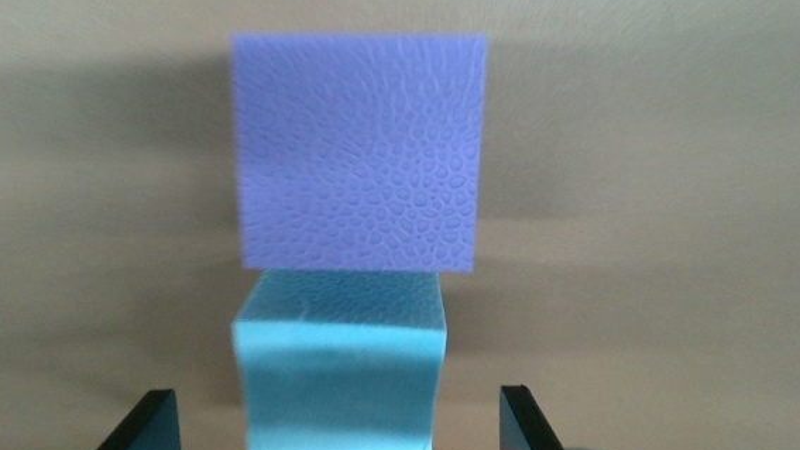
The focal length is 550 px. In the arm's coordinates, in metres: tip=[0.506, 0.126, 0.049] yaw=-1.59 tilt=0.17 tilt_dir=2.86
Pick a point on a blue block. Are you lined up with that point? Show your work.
Blue block: at (339, 350)
Spot straight below the gripper: (340, 399)
Offset right in the picture ≈ 0.002 m
Offset up in the picture ≈ 0.027 m
Picture right, in the arm's axes = (cos(yaw), sin(yaw)) = (cos(-1.59), sin(-1.59)) = (-0.019, -1.000)
Picture up, in the arm's axes = (-sin(yaw), cos(yaw)) = (1.000, -0.019)
Move = offset right × picture right + offset up × picture up = 0.002 × (-0.019, -1.000) + 0.027 × (1.000, -0.019) = (0.027, -0.003) m
New position = tip + move = (0.506, 0.126) + (0.027, -0.003) = (0.533, 0.123) m
Length of the move = √(0.027² + (-0.003)²) = 0.027 m
Lined up (within 0.02 m)? 0.027 ≥ 0.02, so no
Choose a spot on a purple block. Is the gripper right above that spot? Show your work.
Purple block: at (359, 127)
Spot straight below the gripper: (340, 399)
Offset right in the picture ≈ 0.008 m
Offset up in the picture ≈ 0.082 m
Picture right, in the arm's axes = (cos(yaw), sin(yaw)) = (cos(-1.59), sin(-1.59)) = (-0.019, -1.000)
Picture up, in the arm's axes = (-sin(yaw), cos(yaw)) = (1.000, -0.019)
Move = offset right × picture right + offset up × picture up = 0.008 × (-0.019, -1.000) + 0.082 × (1.000, -0.019) = (0.082, -0.010) m
New position = tip + move = (0.506, 0.126) + (0.082, -0.010) = (0.588, 0.116) m
Length of the move = √(0.082² + (-0.010)²) = 0.083 m
Lined up (within 0.02 m)? 0.083 ≥ 0.02, so no
